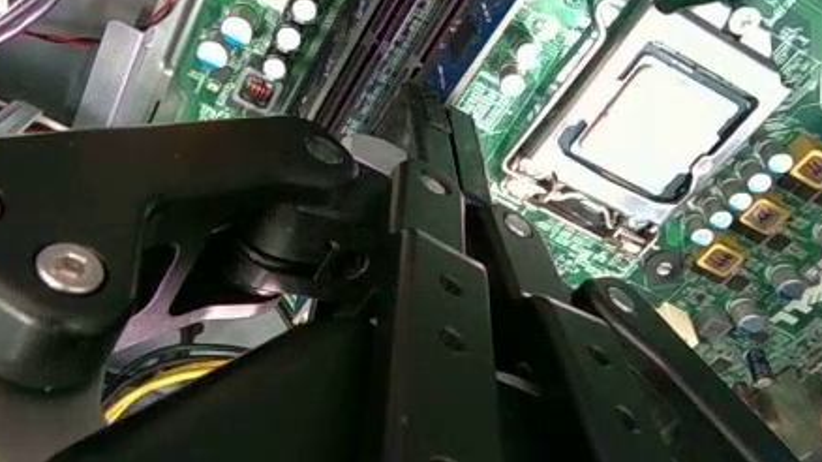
**will need to grip the CPU socket near (x=659, y=100), how wide is it
Measure in centimeters. Answer in JSON.**
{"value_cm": 6.6}

**Work out how far the CPU socket near (x=659, y=100) is from the camera's viewpoint. Measure in centimeters. Answer in JSON.**
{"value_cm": 19.1}

